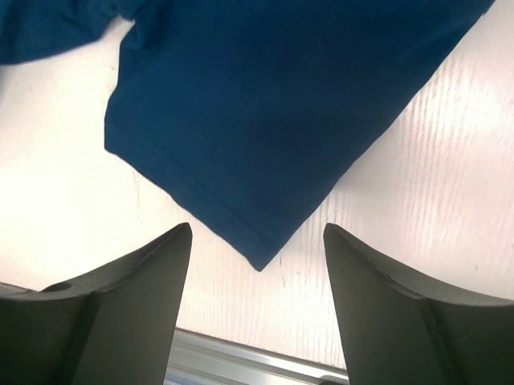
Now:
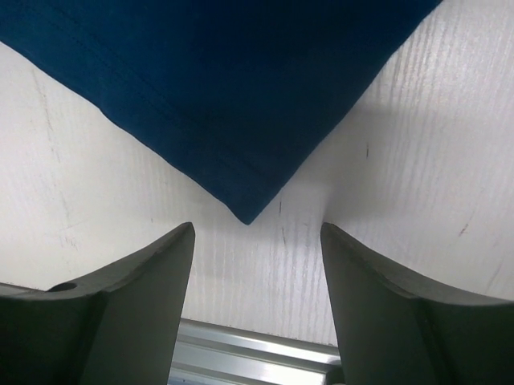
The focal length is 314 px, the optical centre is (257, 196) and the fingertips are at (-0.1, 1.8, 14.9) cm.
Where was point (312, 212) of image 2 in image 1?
[301, 263]
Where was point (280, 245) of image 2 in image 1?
[282, 286]
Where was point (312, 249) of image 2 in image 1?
[302, 290]
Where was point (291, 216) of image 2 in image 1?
[288, 266]
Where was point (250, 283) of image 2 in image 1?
[262, 313]
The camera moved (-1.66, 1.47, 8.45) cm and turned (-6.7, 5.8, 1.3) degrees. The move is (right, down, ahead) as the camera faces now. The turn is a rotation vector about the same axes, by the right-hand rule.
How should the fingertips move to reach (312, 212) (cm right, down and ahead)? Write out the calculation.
In image 1: (301, 263)
Lens distortion: small
Corrected for the turn = (301, 263) rotated by (6.7, -5.8, -1.3) degrees = (269, 224)
Disparity in x = 269 - 312 = -43 px
Pixels from centre = 269 - 257 = 12 px
Depth = (focal length · move right - pixels from centre · move ahead) / disparity = (314 · (-1.66) - 12 · 8.45) / (-43) = (-521.24 - 101.4) / (-43) = -622.64 / (-43) = 14.5 cm
Right of the camera = (x - centre x) · depth / focal length = (312 - 257) · 14.5 / 314 = 2.5 cm
Down from the camera = (y - centre y) · depth / focal length = (212 - 196) · 14.5 / 314 = 0.7 cm
Offset = (right, down, depth) - fingertips = (2.5, 0.7, 14.5) - (-0.1, 1.8, 14.9) = (2.6, -1.1, -0.4) cm
Is that point where the fingertips would close? maybe
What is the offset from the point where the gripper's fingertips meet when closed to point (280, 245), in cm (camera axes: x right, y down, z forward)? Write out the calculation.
In image 1: (282, 286)
Lens distortion: small
Corrected for the turn = (282, 286) rotated by (6.7, -5.8, -1.3) degrees = (251, 247)
Disparity in x = 251 - 280 = -29 px
Pixels from centre = 251 - 257 = -6 px
Depth = (focal length · move right - pixels from centre · move ahead) / disparity = (314 · (-1.66) - (-6) · 8.45) / (-29) = (-521.24 - (-50.7)) / (-29) = -470.54 / (-29) = 16.2 cm
Right of the camera = (x - centre x) · depth / focal length = (280 - 257) · 16.2 / 314 = 1.2 cm
Down from the camera = (y - centre y) · depth / focal length = (245 - 196) · 16.2 / 314 = 2.5 cm
Offset = (right, down, depth) - fingertips = (1.2, 2.5, 16.2) - (-0.1, 1.8, 14.9) = (1.3, 0.7, 1.3) cm
Is that point where the fingertips would close? maybe
